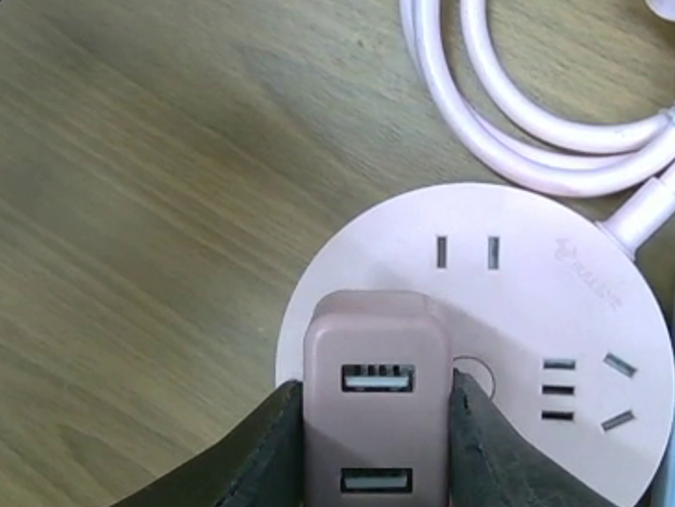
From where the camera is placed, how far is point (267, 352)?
223 mm

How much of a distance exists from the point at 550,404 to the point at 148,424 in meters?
0.129

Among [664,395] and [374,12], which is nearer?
[664,395]

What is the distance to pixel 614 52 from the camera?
0.631ft

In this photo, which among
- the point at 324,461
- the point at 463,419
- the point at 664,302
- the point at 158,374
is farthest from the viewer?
the point at 158,374

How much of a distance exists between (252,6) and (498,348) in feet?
0.402

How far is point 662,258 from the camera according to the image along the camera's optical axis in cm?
19.0

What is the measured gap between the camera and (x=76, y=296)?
9.47 inches

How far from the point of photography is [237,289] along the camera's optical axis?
0.737 feet

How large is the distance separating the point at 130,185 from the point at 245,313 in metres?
0.054

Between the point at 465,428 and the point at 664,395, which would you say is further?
the point at 664,395

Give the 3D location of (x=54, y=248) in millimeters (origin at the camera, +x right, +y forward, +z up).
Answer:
(-90, 242, 1)

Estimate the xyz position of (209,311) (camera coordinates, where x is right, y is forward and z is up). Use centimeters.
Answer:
(-3.9, 22.8, -1.8)

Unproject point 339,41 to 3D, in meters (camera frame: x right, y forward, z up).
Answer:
(0.001, 0.213, 0.060)

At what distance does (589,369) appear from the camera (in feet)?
0.558

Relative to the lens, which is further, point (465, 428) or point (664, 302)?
point (664, 302)

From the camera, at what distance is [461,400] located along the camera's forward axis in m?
0.129

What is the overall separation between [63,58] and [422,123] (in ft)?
0.378

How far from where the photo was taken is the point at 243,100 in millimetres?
222

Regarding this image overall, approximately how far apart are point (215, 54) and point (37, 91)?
61mm

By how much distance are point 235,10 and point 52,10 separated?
6.1 centimetres

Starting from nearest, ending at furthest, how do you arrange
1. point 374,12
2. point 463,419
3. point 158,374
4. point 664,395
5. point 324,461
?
point 324,461
point 463,419
point 664,395
point 374,12
point 158,374

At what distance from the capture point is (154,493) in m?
0.088
